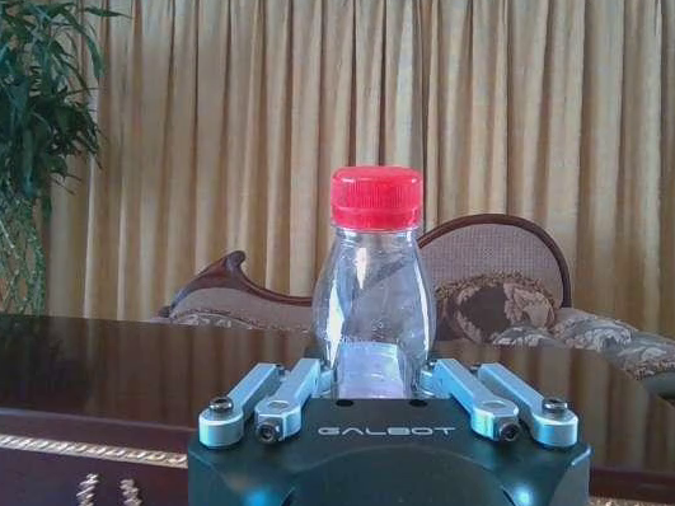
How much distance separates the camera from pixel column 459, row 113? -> Roughly 2.565 m.
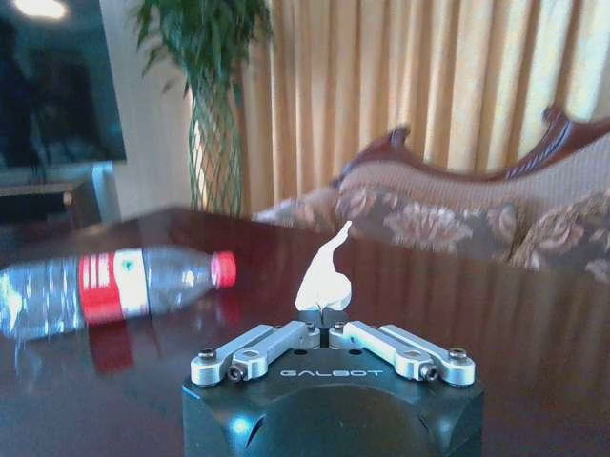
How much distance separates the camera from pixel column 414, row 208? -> Roughly 1.470 m.
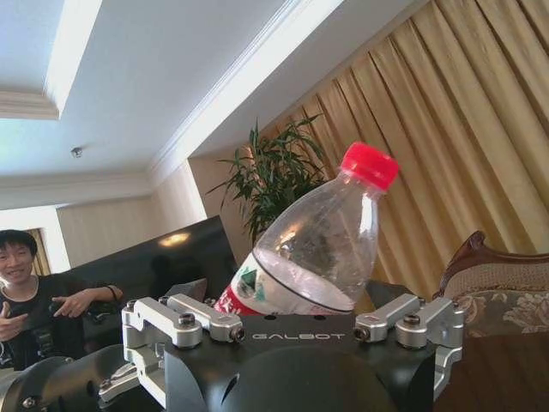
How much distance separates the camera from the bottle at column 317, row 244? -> Roughly 0.195 m.
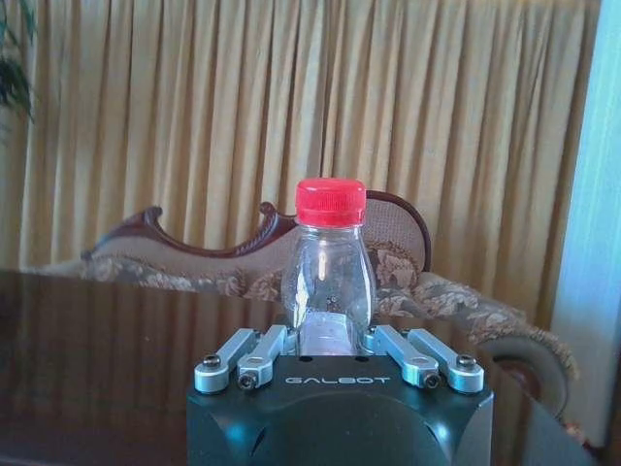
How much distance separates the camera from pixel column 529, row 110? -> Roughly 2.340 m.
